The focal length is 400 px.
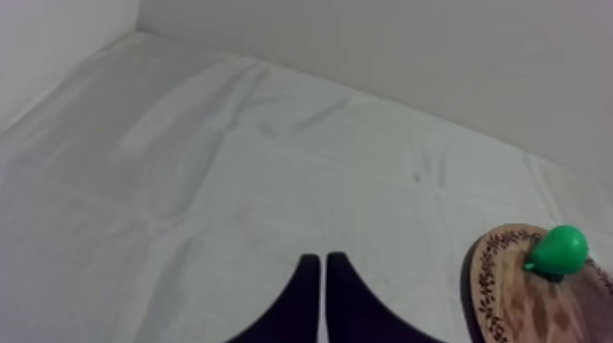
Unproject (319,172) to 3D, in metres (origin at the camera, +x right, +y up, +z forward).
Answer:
(0.015, -0.001, 0.455)

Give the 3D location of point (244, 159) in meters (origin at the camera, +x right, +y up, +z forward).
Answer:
(-0.070, 0.014, 0.445)

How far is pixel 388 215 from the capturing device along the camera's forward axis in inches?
16.60

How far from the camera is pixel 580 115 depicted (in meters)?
0.594

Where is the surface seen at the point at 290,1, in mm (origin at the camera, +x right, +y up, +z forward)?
(-27, 277, 600)

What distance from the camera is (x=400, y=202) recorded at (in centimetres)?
44.6

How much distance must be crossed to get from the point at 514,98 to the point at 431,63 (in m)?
0.164

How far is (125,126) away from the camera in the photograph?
441 millimetres

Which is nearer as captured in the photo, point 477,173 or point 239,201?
point 239,201

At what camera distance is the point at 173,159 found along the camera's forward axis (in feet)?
1.369

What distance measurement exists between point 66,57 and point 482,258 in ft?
2.023

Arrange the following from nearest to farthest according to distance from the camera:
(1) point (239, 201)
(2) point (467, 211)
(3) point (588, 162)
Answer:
(1) point (239, 201)
(2) point (467, 211)
(3) point (588, 162)

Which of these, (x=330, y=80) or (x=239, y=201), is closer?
(x=239, y=201)

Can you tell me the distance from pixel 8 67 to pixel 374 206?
19.21 inches

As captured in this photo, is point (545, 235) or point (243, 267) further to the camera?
point (545, 235)

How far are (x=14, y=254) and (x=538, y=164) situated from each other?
0.771 m

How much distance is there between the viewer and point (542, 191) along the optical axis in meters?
0.555

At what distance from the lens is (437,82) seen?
0.628 m

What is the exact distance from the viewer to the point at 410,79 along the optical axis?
0.636 metres

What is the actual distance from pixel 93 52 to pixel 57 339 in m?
0.487

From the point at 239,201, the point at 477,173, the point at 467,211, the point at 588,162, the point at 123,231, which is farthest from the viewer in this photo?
the point at 588,162

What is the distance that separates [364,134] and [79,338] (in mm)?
430

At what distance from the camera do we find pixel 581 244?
0.357 m
